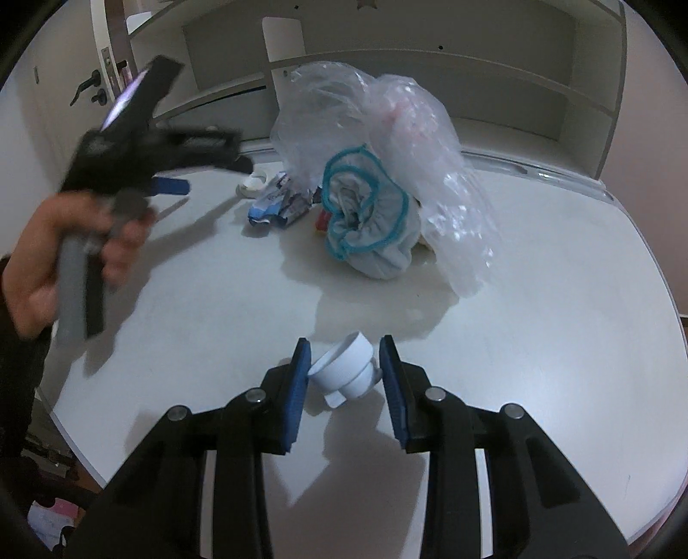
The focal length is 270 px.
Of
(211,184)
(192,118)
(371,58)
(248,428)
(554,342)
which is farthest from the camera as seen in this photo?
(192,118)

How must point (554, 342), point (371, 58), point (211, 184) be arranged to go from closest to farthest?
1. point (554, 342)
2. point (371, 58)
3. point (211, 184)

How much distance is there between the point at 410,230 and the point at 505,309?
0.259ft

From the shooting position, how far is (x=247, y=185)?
10.41 inches

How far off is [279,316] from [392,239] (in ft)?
0.269

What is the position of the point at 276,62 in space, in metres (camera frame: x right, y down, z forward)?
(-0.088, -0.281, 0.241)

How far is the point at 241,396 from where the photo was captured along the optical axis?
7.4cm

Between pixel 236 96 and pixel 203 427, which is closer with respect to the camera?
pixel 203 427

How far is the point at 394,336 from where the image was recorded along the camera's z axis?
143mm

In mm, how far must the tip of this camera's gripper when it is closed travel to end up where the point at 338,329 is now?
23

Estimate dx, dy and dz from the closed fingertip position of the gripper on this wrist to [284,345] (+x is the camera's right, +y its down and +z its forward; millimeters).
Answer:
(-36, 0, 17)

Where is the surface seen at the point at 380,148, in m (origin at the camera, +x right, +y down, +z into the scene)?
(0.017, -0.065, 0.117)

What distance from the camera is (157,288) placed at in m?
0.186

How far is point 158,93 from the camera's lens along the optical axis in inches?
4.76

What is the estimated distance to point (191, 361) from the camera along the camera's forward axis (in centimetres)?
14.3

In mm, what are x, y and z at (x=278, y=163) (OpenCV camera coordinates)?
(-82, -145, 291)

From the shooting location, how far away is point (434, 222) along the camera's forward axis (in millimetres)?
87

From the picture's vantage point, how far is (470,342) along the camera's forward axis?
0.135m

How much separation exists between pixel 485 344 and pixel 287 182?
0.618 feet

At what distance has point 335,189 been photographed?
0.481 ft

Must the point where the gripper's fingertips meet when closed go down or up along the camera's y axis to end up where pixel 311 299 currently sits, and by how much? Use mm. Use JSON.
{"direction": "up", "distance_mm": 26}

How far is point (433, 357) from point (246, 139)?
41.0 cm

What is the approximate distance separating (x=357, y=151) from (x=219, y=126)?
346 millimetres

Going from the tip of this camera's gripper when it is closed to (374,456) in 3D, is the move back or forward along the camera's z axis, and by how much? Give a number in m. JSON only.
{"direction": "back", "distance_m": 0.025}

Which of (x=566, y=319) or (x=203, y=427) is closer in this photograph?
(x=203, y=427)

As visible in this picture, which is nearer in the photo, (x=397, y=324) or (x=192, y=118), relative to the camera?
(x=397, y=324)
